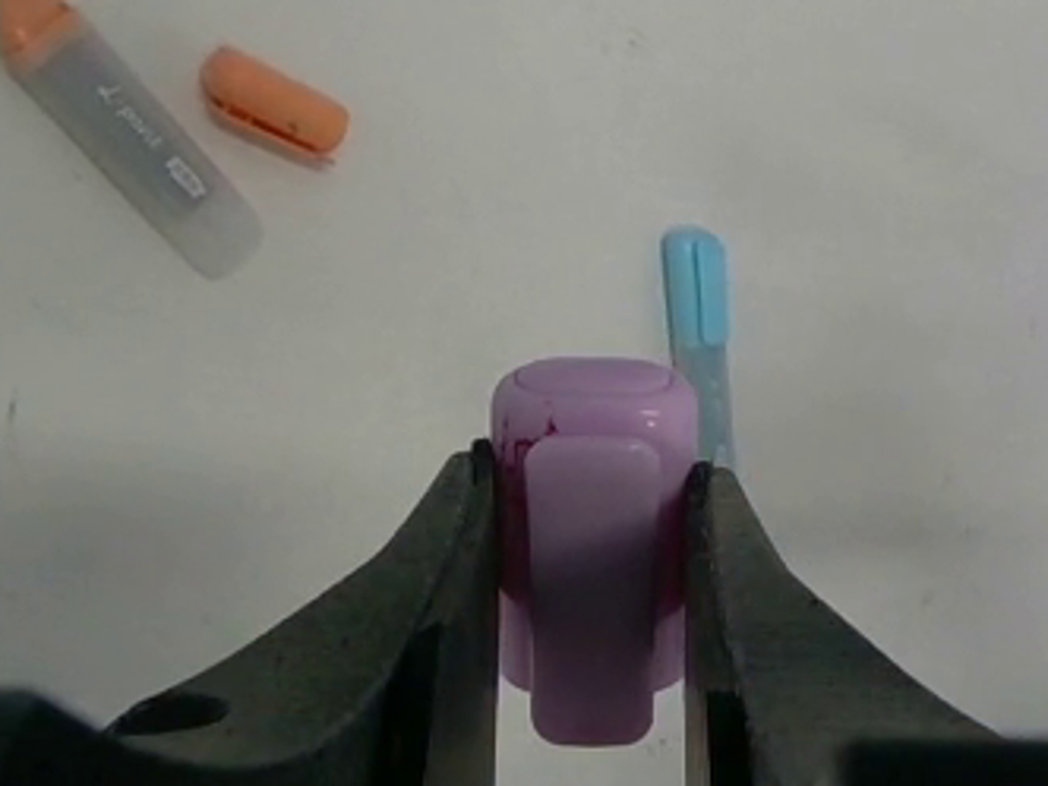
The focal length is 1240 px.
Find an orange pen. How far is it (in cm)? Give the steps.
Pixel: (121, 121)
Endpoints: (70, 137), (137, 74)
Size in the image = sqrt((137 - 70)^2 + (137 - 74)^2) = 92 px
True size ≈ 2.5 cm
Distance from the camera = focal length * true size / size in the image = 1240 * 2.5 / 92 = 33.7 cm
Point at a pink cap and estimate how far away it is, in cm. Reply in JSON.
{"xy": [595, 585], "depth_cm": 14.0}
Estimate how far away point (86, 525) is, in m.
0.34
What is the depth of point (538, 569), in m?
0.14
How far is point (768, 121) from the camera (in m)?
0.53
